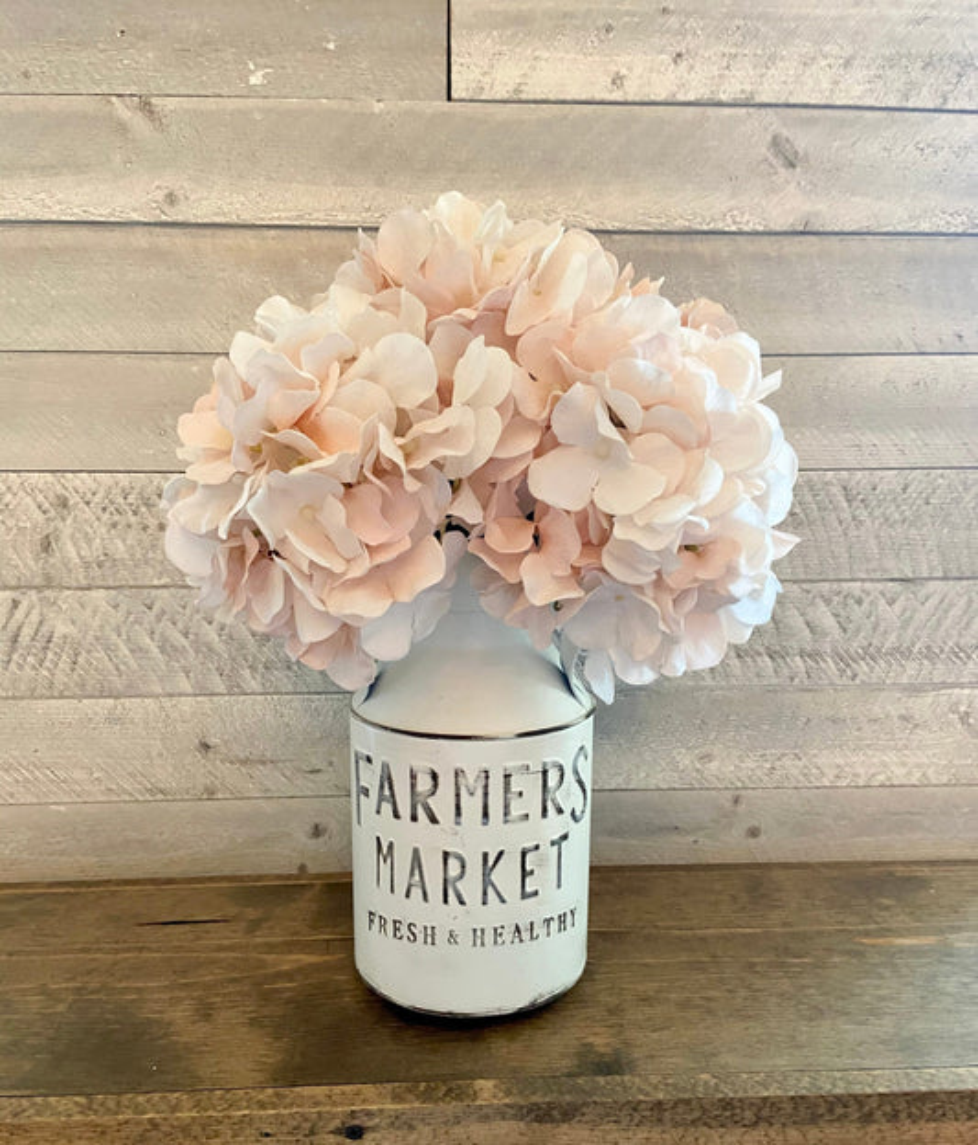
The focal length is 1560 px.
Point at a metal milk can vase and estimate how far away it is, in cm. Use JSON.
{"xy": [472, 819], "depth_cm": 70.1}
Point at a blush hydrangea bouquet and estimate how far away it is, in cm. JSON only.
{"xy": [490, 457], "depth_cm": 64.6}
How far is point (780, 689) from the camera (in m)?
0.899
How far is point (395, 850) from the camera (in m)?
0.715
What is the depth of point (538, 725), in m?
0.705
